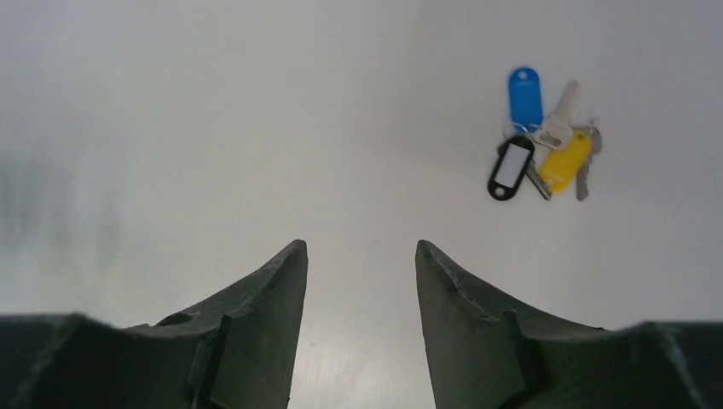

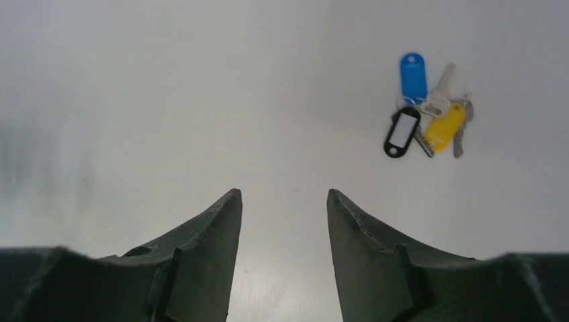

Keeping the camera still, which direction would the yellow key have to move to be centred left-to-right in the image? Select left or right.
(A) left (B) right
A
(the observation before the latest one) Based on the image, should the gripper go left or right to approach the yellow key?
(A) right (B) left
A
